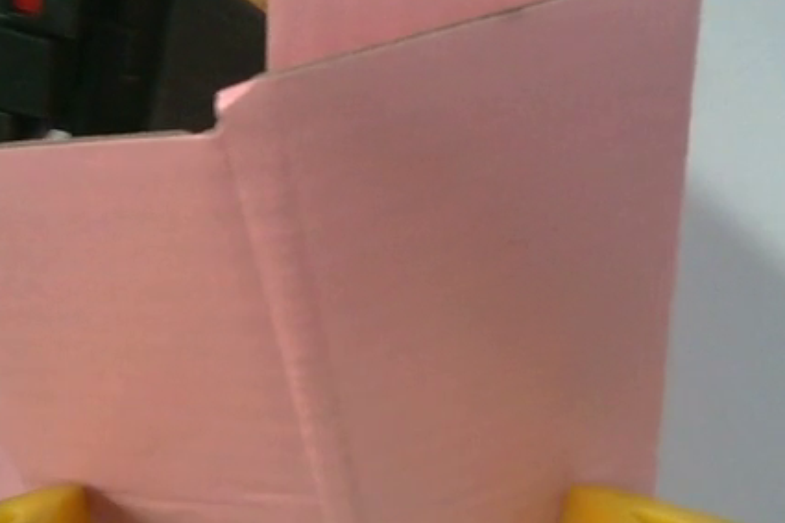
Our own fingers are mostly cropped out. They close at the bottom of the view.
[INFO] the pink paper box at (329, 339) in-plane end effector correction: Left by 0.1 centimetres and up by 3.0 centimetres.
